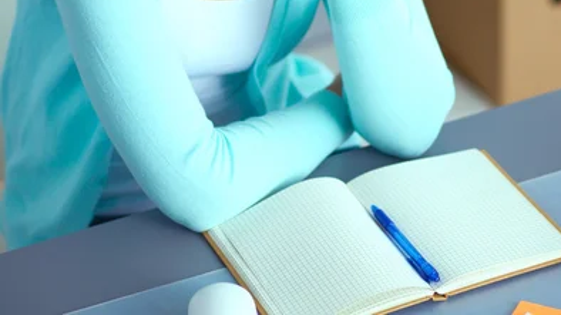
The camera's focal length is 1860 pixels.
Would a ruler show the blue pen located at (x=405, y=247) as wider than 3 centimetres?
1) Yes
2) No
-> 2)
